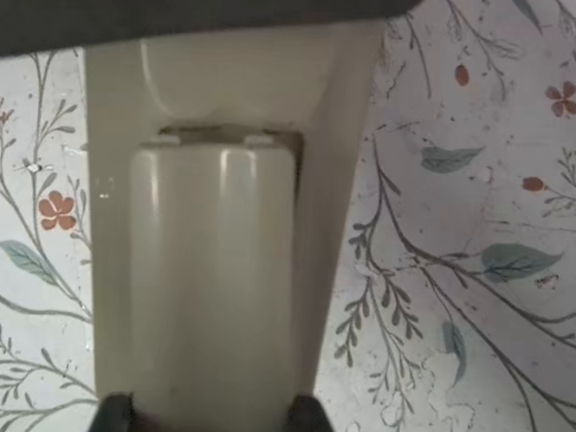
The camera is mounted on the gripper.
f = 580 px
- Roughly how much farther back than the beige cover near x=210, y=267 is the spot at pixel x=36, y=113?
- It's 15.4 cm farther away.
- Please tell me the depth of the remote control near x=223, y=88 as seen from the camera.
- About 8.0 cm.
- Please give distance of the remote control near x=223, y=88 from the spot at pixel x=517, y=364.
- ~21.1 cm
